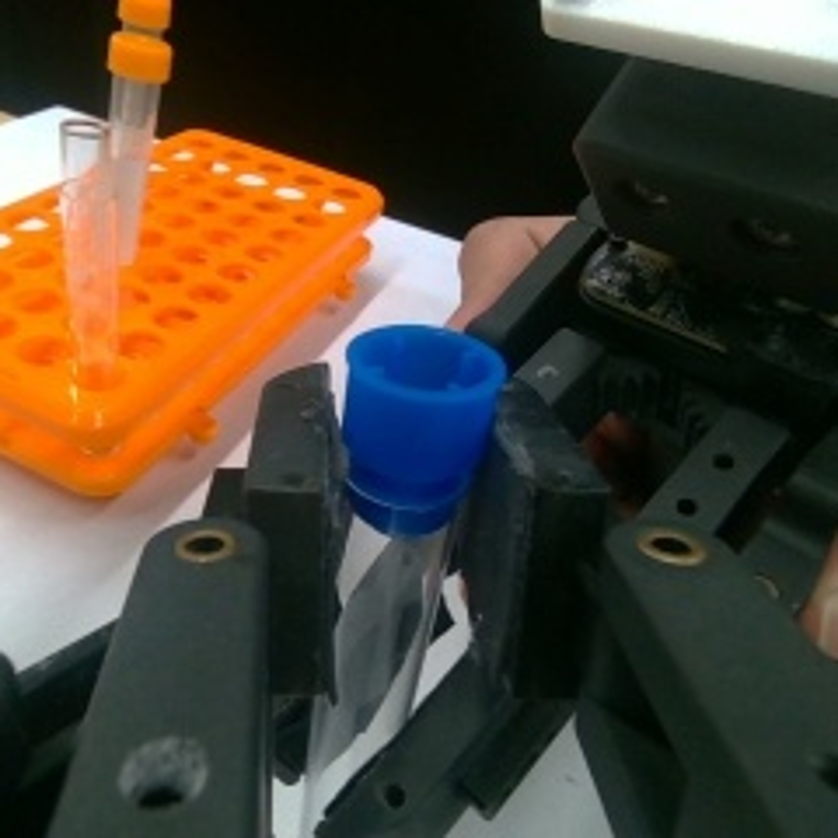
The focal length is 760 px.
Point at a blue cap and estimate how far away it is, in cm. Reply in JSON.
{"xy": [434, 427], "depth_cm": 8.5}
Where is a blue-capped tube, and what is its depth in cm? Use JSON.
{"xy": [424, 361], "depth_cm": 9.8}
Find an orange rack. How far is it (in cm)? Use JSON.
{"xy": [256, 249], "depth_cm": 33.2}
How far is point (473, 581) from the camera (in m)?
0.092
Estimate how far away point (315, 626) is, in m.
0.081
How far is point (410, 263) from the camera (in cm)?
44.6
